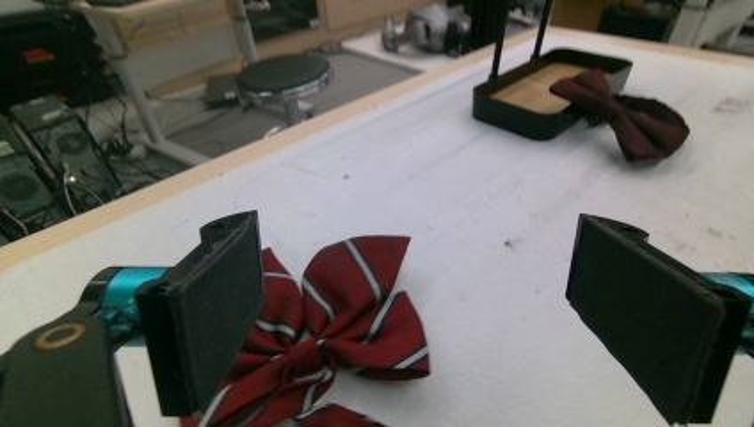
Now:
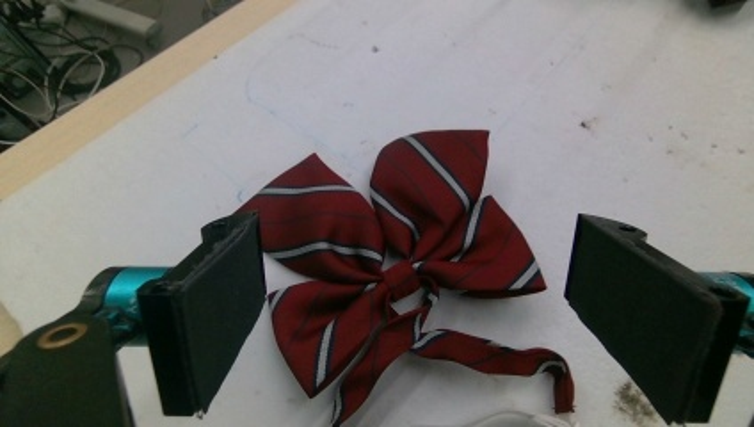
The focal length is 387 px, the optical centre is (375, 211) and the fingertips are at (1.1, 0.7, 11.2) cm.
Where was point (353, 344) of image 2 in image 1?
[240, 404]
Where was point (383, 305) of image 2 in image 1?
[281, 374]
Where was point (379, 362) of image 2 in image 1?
[260, 426]
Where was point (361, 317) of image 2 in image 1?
[257, 382]
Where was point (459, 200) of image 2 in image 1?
[371, 291]
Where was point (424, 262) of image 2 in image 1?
[327, 339]
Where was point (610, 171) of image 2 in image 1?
[525, 283]
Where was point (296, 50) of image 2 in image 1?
[283, 173]
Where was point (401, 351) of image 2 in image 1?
[282, 417]
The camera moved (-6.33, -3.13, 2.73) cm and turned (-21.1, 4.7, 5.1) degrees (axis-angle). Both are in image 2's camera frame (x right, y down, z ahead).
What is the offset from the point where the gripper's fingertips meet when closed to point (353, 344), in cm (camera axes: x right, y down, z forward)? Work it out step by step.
In image 1: (240, 404)
Lens distortion: small
With the camera's turn undone = (240, 404) rotated by (21.1, -4.7, -5.1) degrees = (230, 262)
Parallax in x = 230 - 353 = -123 px
Pixels from centre = 230 - 375 = -145 px
Depth = (focal length * move right - pixels from centre * move ahead) / parallax = (387 * (-6.33) - (-145) * 2.73) / (-123) = (-2449.71 - (-395.85)) / (-123) = -2053.86 / (-123) = 16.7 cm
Right of the camera = (x - centre x) * depth / focal length = (353 - 375) * 16.7 / 387 = -0.9 cm
Down from the camera = (y - centre y) * depth / focal length = (344 - 211) * 16.7 / 387 = 5.7 cm
Offset = (right, down, depth) - fingertips = (-0.9, 5.7, 16.7) - (1.1, 0.7, 11.2) = (-2.0, 5.0, 5.5) cm
Between the fingers? no
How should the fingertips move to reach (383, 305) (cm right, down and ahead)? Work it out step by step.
In image 1: (281, 374)
Lens distortion: small
With the camera's turn undone = (281, 374) rotated by (21.1, -4.7, -5.1) degrees = (264, 233)
Parallax in x = 264 - 383 = -119 px
Pixels from centre = 264 - 375 = -111 px
Depth = (focal length * move right - pixels from centre * move ahead) / parallax = (387 * (-6.33) - (-111) * 2.73) / (-119) = (-2449.71 - (-303.03)) / (-119) = -2146.68 / (-119) = 18.0 cm
Right of the camera = (x - centre x) * depth / focal length = (383 - 375) * 18.0 / 387 = 0.4 cm
Down from the camera = (y - centre y) * depth / focal length = (305 - 211) * 18.0 / 387 = 4.4 cm
Offset = (right, down, depth) - fingertips = (0.4, 4.4, 18.0) - (1.1, 0.7, 11.2) = (-0.7, 3.7, 6.8) cm
Between the fingers? no
